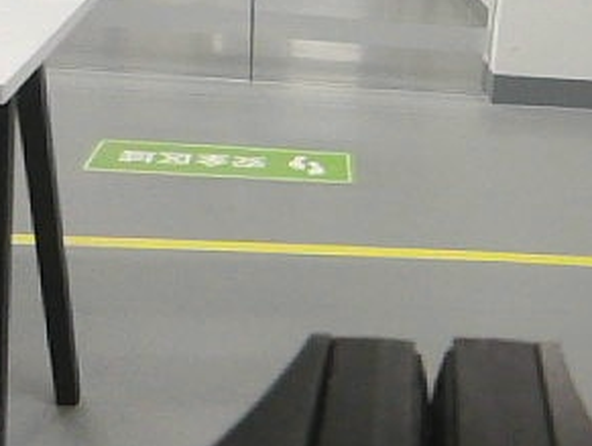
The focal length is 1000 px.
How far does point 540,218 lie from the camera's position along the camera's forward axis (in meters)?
2.818

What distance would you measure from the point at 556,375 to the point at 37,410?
1.622 meters

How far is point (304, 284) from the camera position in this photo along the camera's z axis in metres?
2.327

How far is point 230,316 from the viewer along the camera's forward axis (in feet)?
7.282

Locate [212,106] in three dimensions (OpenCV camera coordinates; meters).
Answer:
(-0.294, -0.413, 3.615)

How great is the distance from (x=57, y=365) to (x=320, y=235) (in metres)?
1.040

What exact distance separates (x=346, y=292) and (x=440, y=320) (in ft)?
0.731

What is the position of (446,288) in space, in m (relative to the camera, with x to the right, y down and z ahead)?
(0.364, 0.159, 2.415)

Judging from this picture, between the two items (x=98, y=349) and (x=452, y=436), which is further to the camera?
(x=98, y=349)

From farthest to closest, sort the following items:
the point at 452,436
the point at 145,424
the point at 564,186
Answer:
the point at 564,186 → the point at 145,424 → the point at 452,436

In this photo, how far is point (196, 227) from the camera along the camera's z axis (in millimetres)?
2522

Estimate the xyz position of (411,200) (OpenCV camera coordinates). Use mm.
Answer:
(341, -66, 2946)

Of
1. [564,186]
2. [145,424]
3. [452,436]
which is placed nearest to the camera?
[452,436]

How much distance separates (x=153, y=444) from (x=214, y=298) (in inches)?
24.70

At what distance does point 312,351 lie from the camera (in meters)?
0.110

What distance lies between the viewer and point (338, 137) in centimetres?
328.3

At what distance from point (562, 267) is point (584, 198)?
1.921 ft

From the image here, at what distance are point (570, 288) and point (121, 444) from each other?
4.037 ft

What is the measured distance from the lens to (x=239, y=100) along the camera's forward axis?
12.190ft

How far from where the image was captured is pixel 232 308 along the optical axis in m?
2.242

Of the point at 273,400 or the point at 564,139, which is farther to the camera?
the point at 564,139

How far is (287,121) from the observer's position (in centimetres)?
349.6

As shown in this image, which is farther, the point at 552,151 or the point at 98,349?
the point at 552,151
